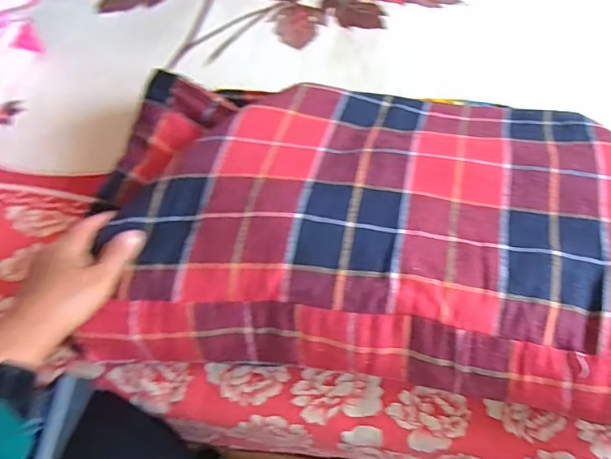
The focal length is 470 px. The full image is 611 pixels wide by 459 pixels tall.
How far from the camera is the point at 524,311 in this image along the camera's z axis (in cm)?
39.7

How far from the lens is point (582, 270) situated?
401 millimetres

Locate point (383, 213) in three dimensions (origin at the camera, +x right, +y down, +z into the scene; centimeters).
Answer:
(8.1, -1.6, 46.3)

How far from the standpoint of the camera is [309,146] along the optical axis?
1.743ft

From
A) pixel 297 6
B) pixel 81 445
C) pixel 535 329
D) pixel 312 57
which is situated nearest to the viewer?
pixel 535 329

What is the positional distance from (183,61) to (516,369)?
25.82 inches

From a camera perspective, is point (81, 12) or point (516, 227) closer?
point (516, 227)

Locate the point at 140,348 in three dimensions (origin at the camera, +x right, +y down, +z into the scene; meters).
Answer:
(-0.149, 0.113, 0.489)

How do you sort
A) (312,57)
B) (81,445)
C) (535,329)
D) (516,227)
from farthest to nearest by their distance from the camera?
(312,57), (81,445), (516,227), (535,329)

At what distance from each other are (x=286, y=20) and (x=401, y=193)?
51.0 centimetres

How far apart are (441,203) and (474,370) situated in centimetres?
16.7

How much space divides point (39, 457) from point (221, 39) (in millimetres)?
641

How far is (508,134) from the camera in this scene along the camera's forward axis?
1.706 feet

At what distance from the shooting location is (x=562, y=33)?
754 mm

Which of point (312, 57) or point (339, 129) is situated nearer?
point (339, 129)

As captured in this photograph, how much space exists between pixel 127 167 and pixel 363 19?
1.576ft

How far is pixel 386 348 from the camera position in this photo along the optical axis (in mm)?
431

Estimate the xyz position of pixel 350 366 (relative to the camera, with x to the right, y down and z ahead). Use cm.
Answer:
(4.7, 13.0, 44.8)

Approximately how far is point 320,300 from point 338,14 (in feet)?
1.992

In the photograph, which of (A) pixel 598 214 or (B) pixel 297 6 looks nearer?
(A) pixel 598 214

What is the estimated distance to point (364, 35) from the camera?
31.45 inches

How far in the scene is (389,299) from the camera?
420mm

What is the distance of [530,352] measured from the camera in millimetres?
389
